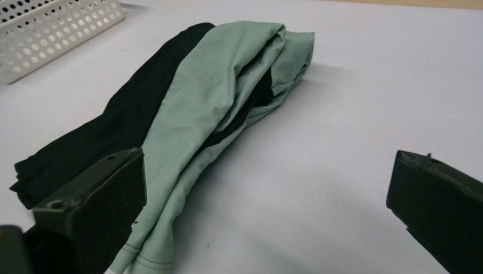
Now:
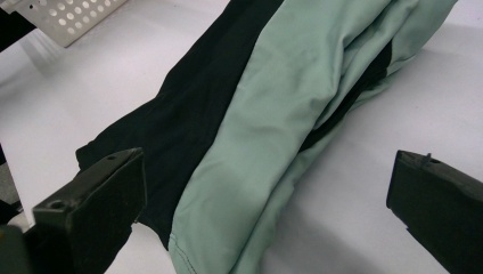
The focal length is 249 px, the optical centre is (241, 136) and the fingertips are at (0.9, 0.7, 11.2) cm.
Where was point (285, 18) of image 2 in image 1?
[198, 54]
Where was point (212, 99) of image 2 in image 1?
[142, 112]
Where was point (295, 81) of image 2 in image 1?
[204, 97]
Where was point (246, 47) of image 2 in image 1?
[169, 74]
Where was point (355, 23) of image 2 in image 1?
[242, 57]
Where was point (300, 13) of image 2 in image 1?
[209, 51]
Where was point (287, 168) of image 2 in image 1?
[195, 154]
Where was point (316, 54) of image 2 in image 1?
[220, 78]
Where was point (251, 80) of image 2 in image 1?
[172, 97]
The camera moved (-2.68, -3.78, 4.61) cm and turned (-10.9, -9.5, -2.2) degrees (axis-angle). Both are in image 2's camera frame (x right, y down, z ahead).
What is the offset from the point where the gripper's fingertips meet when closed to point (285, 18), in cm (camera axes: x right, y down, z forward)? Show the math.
Same point in image 1: (198, 54)
Lens distortion: small
Without the rotation = (198, 54) rotated by (10.9, 9.5, 2.2) degrees = (242, -2)
Parallax in x = 242 − 285 = -43 px
Pixels from centre = 242 − 241 = 1 px
Depth = (focal length × move right − pixels from centre × move ahead) ÷ parallax = (249 × (-2.68) − 1 × 4.61) ÷ (-43) = (-667.32 − 4.61) ÷ (-43) = -671.93 ÷ (-43) = 15.6 cm
Right of the camera = (x − centre x) × depth ÷ focal length = (285 − 241) × 15.6 ÷ 249 = 2.8 cm
Down from the camera = (y − centre y) × depth ÷ focal length = (18 − 136) × 15.6 ÷ 249 = -7.4 cm
Offset = (right, down, depth) − fingertips = (2.8, -7.4, 15.6) − (0.9, 0.7, 11.2) = (1.9, -8.1, 4.4) cm
Between the fingers? no
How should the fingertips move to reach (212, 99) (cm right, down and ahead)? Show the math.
Same point in image 1: (142, 112)
Lens distortion: small
Without the rotation = (142, 112) rotated by (10.9, 9.5, 2.2) degrees = (186, 62)
Parallax in y = 62 − 99 = -37 px
Pixels from centre = 62 − 136 = -74 px
Depth = (focal length × move down − pixels from centre × move ahead) ÷ parallax = (249 × (-3.78) − (-74) × 4.61) ÷ (-37) = (-941.22 − (-341.14)) ÷ (-37) = -600.08 ÷ (-37) = 16.2 cm
Right of the camera = (x − centre x) × depth ÷ focal length = (212 − 241) × 16.2 ÷ 249 = -1.9 cm
Down from the camera = (y − centre y) × depth ÷ focal length = (99 − 136) × 16.2 ÷ 249 = -2.4 cm
Offset = (right, down, depth) − fingertips = (-1.9, -2.4, 16.2) − (0.9, 0.7, 11.2) = (-2.8, -3.1, 5.0) cm
Between the fingers? no
